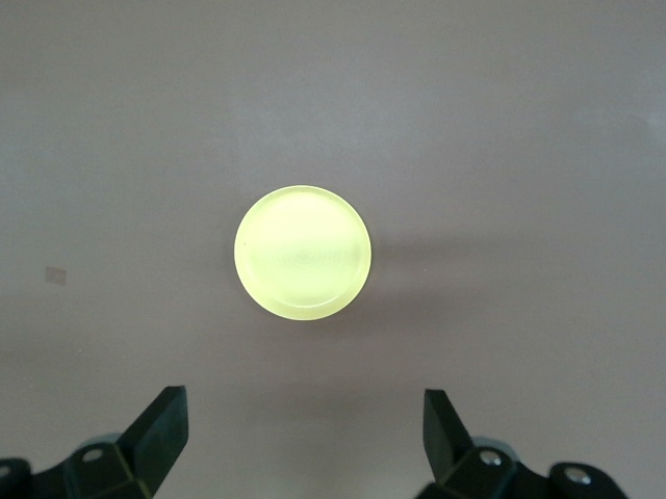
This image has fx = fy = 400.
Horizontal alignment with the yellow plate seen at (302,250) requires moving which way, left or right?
Going by the photo, left.
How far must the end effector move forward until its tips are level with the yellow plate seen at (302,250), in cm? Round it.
Estimated 40 centimeters.
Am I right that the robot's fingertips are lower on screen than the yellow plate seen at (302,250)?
Yes.
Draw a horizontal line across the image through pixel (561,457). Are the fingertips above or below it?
The fingertips appear above pixel (561,457) in the image.
